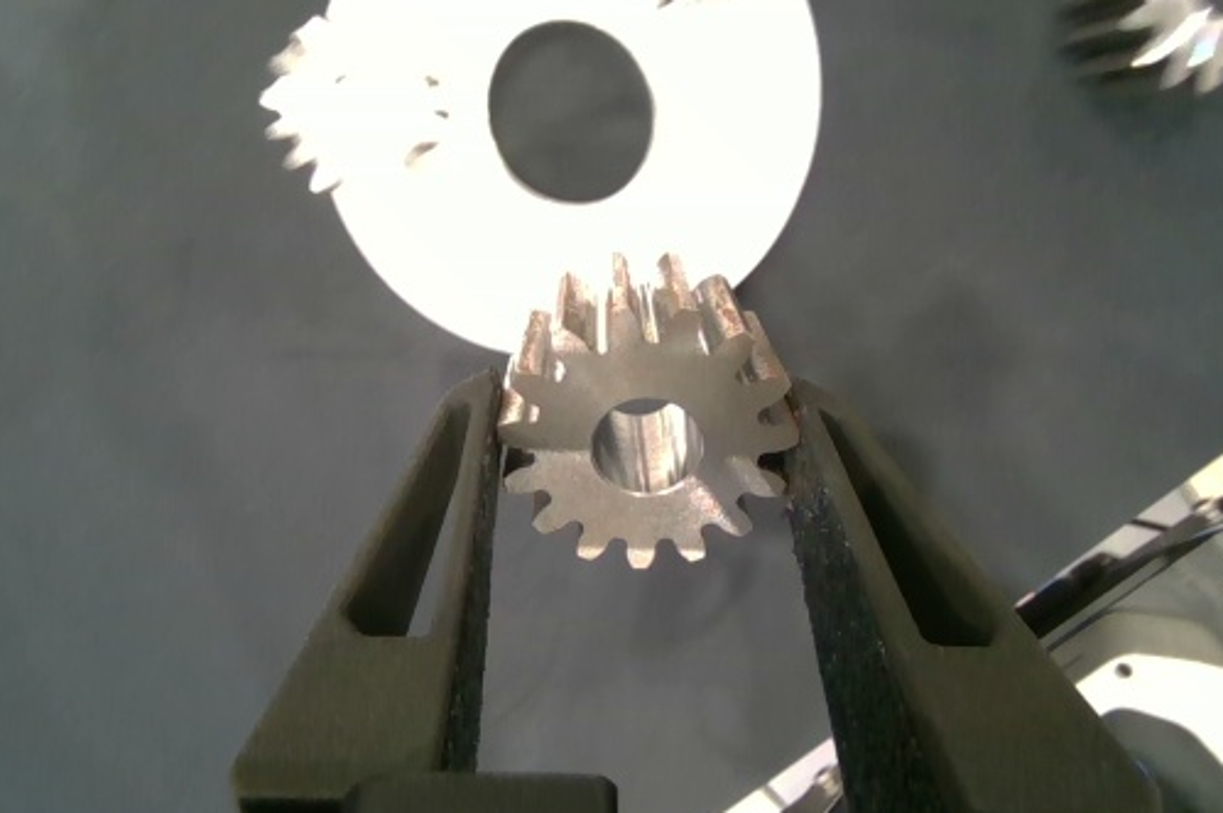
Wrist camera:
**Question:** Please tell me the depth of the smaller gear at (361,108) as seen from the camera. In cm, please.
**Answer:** About 19.3 cm

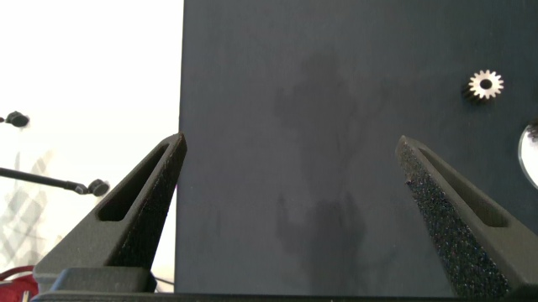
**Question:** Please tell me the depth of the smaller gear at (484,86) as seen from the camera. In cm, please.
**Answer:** About 38.7 cm

